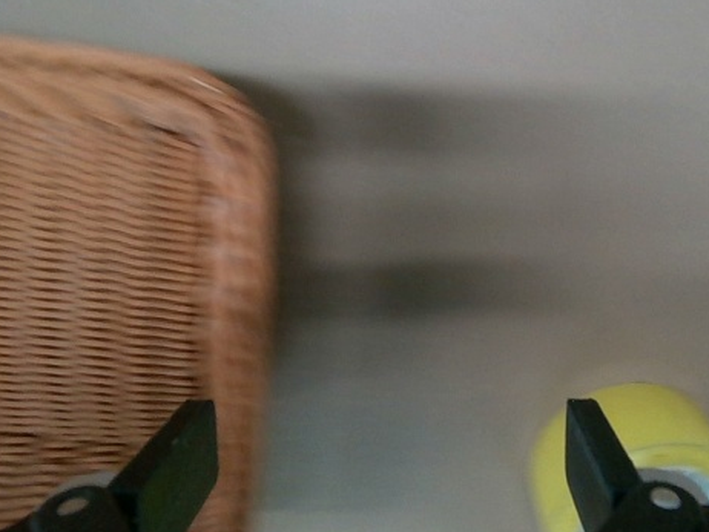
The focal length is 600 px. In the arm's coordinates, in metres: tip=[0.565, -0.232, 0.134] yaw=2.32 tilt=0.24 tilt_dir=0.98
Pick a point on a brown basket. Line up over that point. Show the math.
Brown basket: pixel (103, 177)
Going straight down, the gripper lands at: (392, 227)
Error right in the image ≈ -0.133 m
Error up in the image ≈ 0.032 m
Image right, in the arm's axes = (cos(yaw), sin(yaw)) = (cos(2.32), sin(2.32)) = (-0.681, 0.732)
Image up, in the arm's axes = (-sin(yaw), cos(yaw)) = (-0.732, -0.681)
Move = error right · image right + error up · image up = -0.133 · (-0.681, 0.732) + 0.032 · (-0.732, -0.681) = (0.067, -0.119) m
Goal = tip + move = (0.565, -0.232) + (0.067, -0.119) = (0.632, -0.351) m
Distance to move = √(0.067² + (-0.119)²) = 0.137 m
Lined up before the move (within 0.02 m)? 0.137 ≥ 0.02, so no
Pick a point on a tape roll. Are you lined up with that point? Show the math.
Tape roll: pixel (665, 433)
Going straight down, the gripper lands at: (392, 227)
Error right in the image ≈ 0.126 m
Error up in the image ≈ -0.091 m
Image right, in the arm's axes = (cos(yaw), sin(yaw)) = (cos(2.32), sin(2.32)) = (-0.681, 0.732)
Image up, in the arm's axes = (-sin(yaw), cos(yaw)) = (-0.732, -0.681)
Move = error right · image right + error up · image up = 0.126 · (-0.681, 0.732) + (-0.091) · (-0.732, -0.681) = (-0.019, 0.154) m
Goal = tip + move = (0.565, -0.232) + (-0.019, 0.154) = (0.546, -0.078) m
Distance to move = √((-0.019)² + 0.154²) = 0.155 m
Lined up (within 0.02 m)? 0.155 ≥ 0.02, so no
